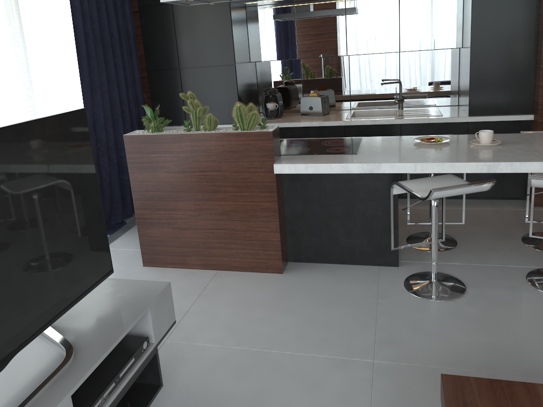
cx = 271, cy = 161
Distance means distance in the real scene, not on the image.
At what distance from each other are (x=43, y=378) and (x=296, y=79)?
155 inches

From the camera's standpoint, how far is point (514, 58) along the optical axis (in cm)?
380

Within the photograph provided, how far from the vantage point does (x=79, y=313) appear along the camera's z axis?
1.85 metres

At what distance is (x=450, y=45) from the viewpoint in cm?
433

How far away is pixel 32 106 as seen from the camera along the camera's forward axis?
328 cm

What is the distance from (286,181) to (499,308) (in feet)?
4.72

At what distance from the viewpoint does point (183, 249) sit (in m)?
3.25

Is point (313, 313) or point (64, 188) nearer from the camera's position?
point (64, 188)

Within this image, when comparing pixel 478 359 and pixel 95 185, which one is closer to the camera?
pixel 95 185

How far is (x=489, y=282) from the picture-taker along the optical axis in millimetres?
2805

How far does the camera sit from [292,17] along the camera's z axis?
15.2 ft

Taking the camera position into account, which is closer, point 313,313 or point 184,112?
point 313,313

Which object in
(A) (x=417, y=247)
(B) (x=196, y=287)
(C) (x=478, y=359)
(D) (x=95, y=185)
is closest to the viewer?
(D) (x=95, y=185)

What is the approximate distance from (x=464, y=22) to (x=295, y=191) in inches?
94.1

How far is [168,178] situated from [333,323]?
4.65 feet

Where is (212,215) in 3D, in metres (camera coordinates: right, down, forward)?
(-0.39, 0.36, 3.12)

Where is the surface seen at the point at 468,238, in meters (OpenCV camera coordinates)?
(1.44, 0.56, 3.42)

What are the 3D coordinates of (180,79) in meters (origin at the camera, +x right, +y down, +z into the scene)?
(-0.89, -0.80, 4.57)

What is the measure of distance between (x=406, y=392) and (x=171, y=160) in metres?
1.93

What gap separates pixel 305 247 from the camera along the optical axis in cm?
321

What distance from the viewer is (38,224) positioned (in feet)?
5.16

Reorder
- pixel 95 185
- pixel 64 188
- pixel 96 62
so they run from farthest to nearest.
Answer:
1. pixel 96 62
2. pixel 95 185
3. pixel 64 188

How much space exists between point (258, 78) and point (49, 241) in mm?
3695
